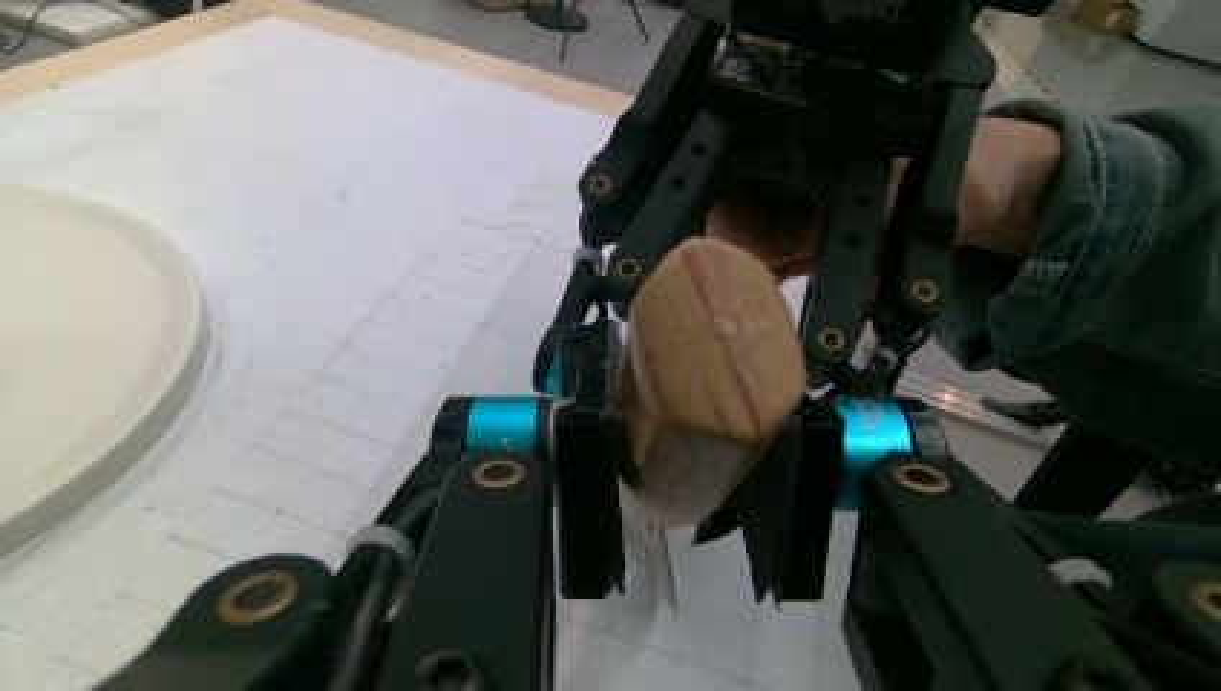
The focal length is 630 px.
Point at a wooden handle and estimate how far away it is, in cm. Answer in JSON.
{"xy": [715, 367], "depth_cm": 7.5}
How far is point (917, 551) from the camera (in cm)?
6.1
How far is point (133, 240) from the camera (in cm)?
27.6
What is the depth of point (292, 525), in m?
0.210
